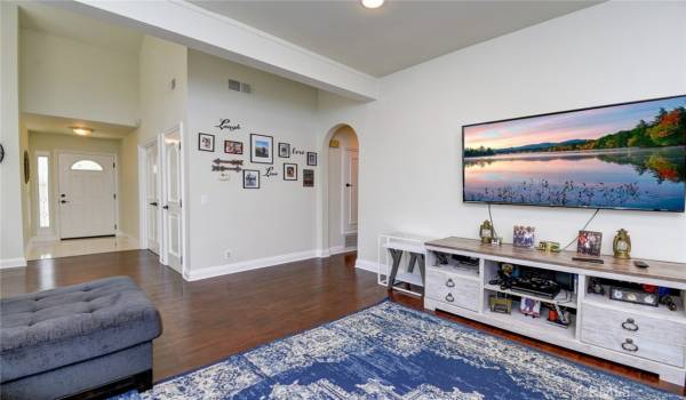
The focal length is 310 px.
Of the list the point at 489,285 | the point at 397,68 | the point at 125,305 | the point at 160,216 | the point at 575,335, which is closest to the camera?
the point at 125,305

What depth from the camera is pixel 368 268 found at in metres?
4.55

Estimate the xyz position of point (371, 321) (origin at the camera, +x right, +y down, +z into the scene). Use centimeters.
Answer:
(25, 111, 282)

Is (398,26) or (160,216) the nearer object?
(398,26)

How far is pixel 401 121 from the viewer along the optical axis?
4.09 metres

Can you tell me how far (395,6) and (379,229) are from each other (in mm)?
2763

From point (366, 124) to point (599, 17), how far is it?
2701mm

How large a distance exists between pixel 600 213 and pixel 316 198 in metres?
3.89

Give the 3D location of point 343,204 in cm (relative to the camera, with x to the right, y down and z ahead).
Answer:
(1, 8, 586)

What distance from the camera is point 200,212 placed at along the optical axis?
13.5 feet

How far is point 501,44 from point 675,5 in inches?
48.1

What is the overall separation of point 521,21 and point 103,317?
391 cm

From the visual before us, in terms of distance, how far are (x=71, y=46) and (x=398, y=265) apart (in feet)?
23.2

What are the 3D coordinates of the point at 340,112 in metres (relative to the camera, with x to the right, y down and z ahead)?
(-0.05, -1.40, 4.96)

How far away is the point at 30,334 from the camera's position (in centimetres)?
149

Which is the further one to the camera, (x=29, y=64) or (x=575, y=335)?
(x=29, y=64)

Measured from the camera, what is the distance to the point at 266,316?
2969 millimetres

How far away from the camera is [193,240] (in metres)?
4.04

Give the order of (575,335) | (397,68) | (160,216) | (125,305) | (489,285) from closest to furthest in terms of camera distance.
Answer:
(125,305)
(575,335)
(489,285)
(397,68)
(160,216)

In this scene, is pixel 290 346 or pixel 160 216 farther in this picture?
pixel 160 216

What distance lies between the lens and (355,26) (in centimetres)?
297

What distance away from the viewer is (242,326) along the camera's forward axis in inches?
108

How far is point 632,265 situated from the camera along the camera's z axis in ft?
7.33
